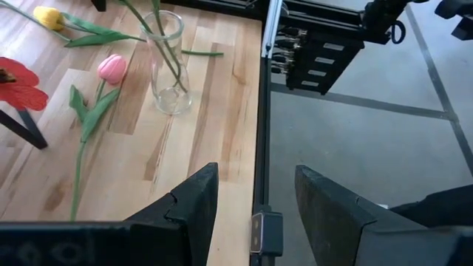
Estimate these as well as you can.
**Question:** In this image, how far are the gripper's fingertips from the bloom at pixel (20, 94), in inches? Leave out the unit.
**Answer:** 4.5

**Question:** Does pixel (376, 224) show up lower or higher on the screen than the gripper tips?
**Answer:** lower

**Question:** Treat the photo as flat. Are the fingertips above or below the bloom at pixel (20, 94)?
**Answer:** below

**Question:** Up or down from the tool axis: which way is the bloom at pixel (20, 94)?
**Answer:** up

